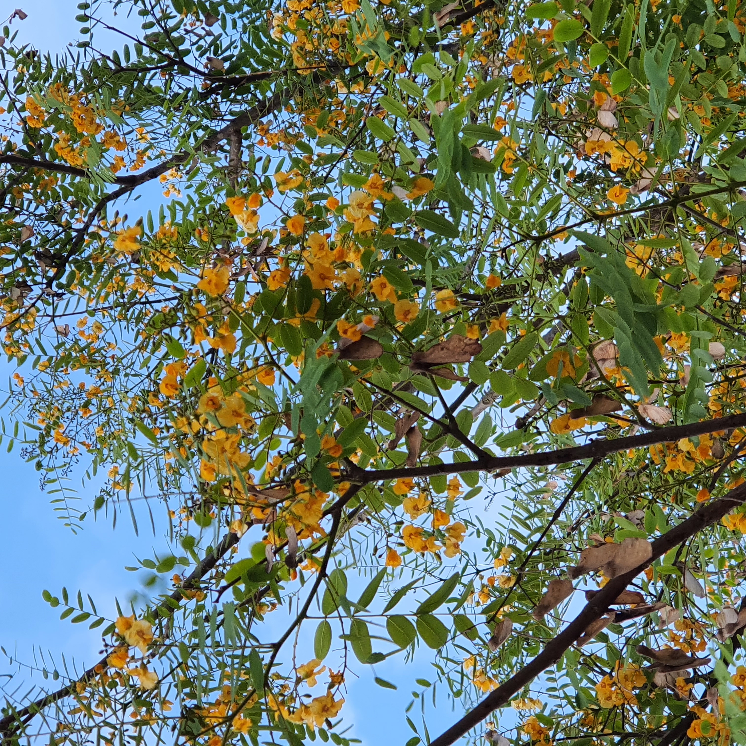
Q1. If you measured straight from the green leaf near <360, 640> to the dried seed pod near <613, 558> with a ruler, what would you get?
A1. Straight line: 7.8 in.

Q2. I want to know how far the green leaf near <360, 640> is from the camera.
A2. Maybe 26.1 in.

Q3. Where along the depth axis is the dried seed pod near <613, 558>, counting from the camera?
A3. 28.1 in or so.

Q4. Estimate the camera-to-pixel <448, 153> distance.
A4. Maybe 25.0 in.

